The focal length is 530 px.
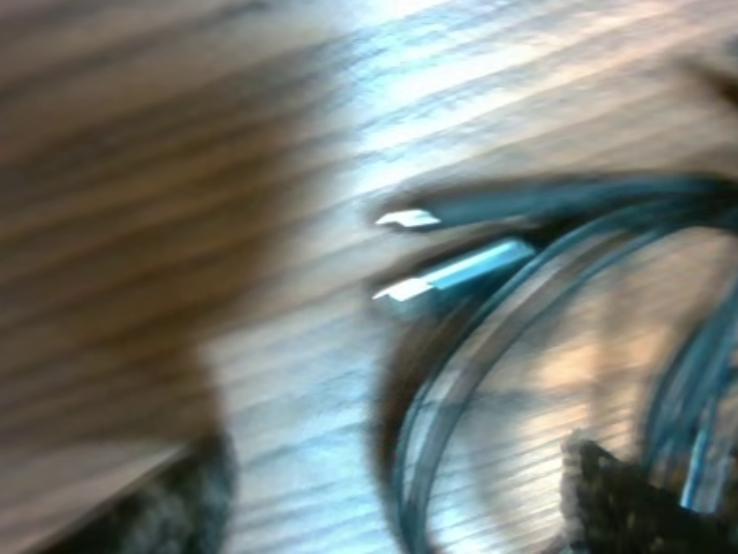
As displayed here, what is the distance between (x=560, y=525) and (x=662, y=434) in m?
0.036

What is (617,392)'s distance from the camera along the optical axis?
0.405 ft

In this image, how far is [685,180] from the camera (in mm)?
108

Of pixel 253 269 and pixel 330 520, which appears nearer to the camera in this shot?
pixel 253 269

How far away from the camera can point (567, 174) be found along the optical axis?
10.2 cm

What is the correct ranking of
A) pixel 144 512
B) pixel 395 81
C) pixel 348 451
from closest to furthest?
pixel 144 512
pixel 395 81
pixel 348 451

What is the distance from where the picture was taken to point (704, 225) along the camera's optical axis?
0.372 feet

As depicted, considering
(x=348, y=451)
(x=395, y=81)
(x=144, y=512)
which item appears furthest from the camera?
(x=348, y=451)

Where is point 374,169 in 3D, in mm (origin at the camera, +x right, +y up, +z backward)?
(1, 19, -94)

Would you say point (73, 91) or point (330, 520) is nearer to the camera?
point (73, 91)

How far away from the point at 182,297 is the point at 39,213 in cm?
2.5

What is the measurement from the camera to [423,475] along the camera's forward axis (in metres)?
0.119

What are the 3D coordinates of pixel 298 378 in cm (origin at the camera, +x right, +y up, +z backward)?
(-1.4, -2.0, -10.4)

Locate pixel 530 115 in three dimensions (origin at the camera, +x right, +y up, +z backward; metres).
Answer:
(0.030, 0.030, -0.097)

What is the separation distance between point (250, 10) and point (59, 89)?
3.1cm

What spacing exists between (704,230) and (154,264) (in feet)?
0.377

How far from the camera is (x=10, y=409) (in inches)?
3.72

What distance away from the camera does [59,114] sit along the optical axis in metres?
0.082

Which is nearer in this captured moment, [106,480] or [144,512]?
[144,512]

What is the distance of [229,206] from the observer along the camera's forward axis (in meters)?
0.091

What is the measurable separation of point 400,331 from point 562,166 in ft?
0.150

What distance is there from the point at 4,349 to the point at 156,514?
0.043 meters

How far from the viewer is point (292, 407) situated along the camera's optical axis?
10.6cm
